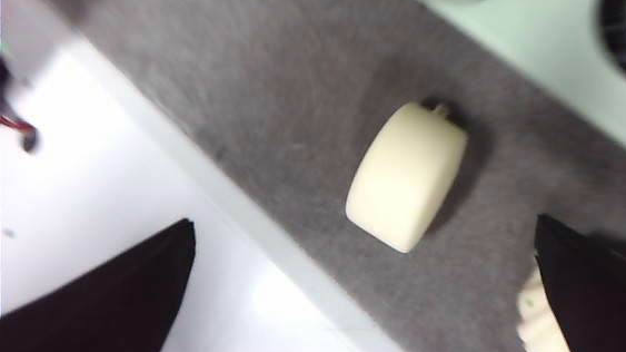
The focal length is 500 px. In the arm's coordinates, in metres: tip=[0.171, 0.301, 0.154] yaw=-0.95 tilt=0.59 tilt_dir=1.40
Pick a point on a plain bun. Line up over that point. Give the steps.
Plain bun: pixel (406, 176)
Going straight down, the gripper lands at: (479, 186)
Error right in the picture ~ -0.023 m
Error up in the picture ~ 0.007 m
Picture right, in the arm's axes = (cos(yaw), sin(yaw)) = (cos(-0.95), sin(-0.95)) = (0.582, -0.813)
Picture up, in the arm's axes = (-sin(yaw), cos(yaw)) = (0.813, 0.582)
Move = error right * picture right + error up * picture up = -0.023 * (0.582, -0.813) + 0.007 * (0.813, 0.582) = (-0.008, 0.023) m
New position = tip + move = (0.171, 0.301) + (-0.008, 0.023) = (0.163, 0.324) m
Length of the move = sqrt((-0.008)**2 + 0.023**2) = 0.024 m
Lined up already (within 0.02 m)? 0.024 >= 0.02, so no
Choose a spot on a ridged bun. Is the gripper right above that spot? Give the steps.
Ridged bun: pixel (545, 330)
Going straight down, the gripper lands at: (479, 186)
Error right in the picture ~ 0.029 m
Error up in the picture ~ -0.057 m
Picture right, in the arm's axes = (cos(yaw), sin(yaw)) = (cos(-0.95), sin(-0.95)) = (0.582, -0.813)
Picture up, in the arm's axes = (-sin(yaw), cos(yaw)) = (0.813, 0.582)
Move = error right * picture right + error up * picture up = 0.029 * (0.582, -0.813) + (-0.057) * (0.813, 0.582) = (-0.029, -0.057) m
New position = tip + move = (0.171, 0.301) + (-0.029, -0.057) = (0.142, 0.244) m
Length of the move = sqrt((-0.029)**2 + (-0.057)**2) = 0.064 m
Lined up (within 0.02 m)? 0.064 >= 0.02, so no
